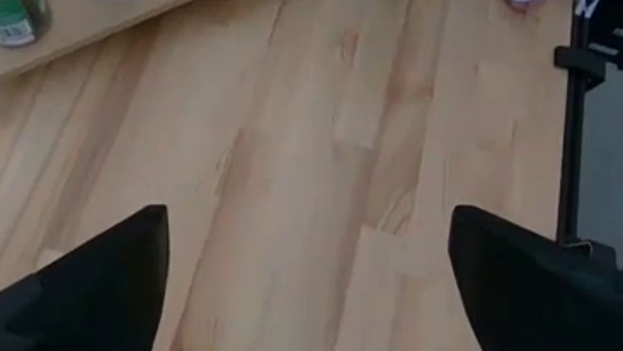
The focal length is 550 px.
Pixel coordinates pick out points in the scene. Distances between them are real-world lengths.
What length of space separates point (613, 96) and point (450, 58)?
1.349m

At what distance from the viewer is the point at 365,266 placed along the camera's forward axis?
533 millimetres

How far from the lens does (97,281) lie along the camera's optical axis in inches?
2.80

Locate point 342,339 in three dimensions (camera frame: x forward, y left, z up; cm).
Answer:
(50.9, -2.7, -14.7)

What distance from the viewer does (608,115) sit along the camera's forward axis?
5.584ft

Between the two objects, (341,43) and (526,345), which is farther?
(341,43)

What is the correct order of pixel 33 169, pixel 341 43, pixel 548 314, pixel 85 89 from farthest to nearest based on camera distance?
pixel 341 43 > pixel 85 89 > pixel 33 169 > pixel 548 314

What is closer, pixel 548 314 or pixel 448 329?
pixel 548 314

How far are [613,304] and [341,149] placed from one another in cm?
49.4

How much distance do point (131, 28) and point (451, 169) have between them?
0.363 metres

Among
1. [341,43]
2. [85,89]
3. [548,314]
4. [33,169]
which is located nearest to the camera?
[548,314]

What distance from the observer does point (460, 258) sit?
10.8 centimetres

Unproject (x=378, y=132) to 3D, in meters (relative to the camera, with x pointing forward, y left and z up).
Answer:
(0.577, -0.068, 0.046)

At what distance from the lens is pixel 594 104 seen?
1707 millimetres

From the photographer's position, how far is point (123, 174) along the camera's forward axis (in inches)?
20.05

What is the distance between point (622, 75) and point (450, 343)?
1.557 m

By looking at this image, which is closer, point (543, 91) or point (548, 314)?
point (548, 314)

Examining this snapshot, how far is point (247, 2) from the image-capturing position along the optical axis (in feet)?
1.939

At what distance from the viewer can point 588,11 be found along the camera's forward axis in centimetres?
67.6

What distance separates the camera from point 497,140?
60.2cm

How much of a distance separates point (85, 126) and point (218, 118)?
0.129 meters

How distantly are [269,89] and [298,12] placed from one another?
10.1cm

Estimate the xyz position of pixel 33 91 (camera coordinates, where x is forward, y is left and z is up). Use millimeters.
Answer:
(514, 272, 82)
